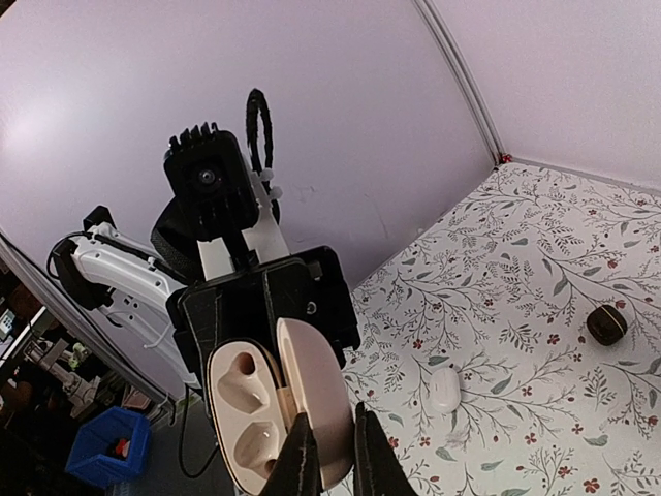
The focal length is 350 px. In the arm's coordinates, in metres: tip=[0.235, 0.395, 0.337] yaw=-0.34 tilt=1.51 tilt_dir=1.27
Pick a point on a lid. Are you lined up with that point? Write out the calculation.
Lid: at (318, 384)
Spot straight below the gripper: (336, 426)
Gap right in the picture ~ 0.005 m, after correcting for the viewing angle (in raw pixels, the point is left of the landing spot)
Gap up in the picture ~ 0.003 m
Picture right, in the arm's axes = (cos(yaw), sin(yaw)) = (cos(-0.34), sin(-0.34)) = (0.943, -0.333)
Picture up, in the arm's axes = (-sin(yaw), cos(yaw)) = (0.333, 0.943)
Move = gap right * picture right + gap up * picture up = 0.005 * (0.943, -0.333) + 0.003 * (0.333, 0.943) = (0.006, 0.001) m
New position = tip + move = (0.235, 0.395) + (0.006, 0.001) = (0.241, 0.396) m
Length of the move = sqrt(0.006**2 + 0.001**2) = 0.006 m
Lined up (within 0.02 m)? 0.006 < 0.02, so yes
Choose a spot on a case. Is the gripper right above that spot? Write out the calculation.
Case: at (247, 413)
Spot straight below the gripper: (336, 426)
Gap right in the picture ~ -0.022 m
Gap up in the picture ~ 0.003 m
Picture right, in the arm's axes = (cos(yaw), sin(yaw)) = (cos(-0.34), sin(-0.34)) = (0.943, -0.333)
Picture up, in the arm's axes = (-sin(yaw), cos(yaw)) = (0.333, 0.943)
Move = gap right * picture right + gap up * picture up = -0.022 * (0.943, -0.333) + 0.003 * (0.333, 0.943) = (-0.020, 0.010) m
New position = tip + move = (0.235, 0.395) + (-0.020, 0.010) = (0.215, 0.405) m
Length of the move = sqrt((-0.020)**2 + 0.010**2) = 0.022 m
Lined up (within 0.02 m)? 0.022 >= 0.02, so no
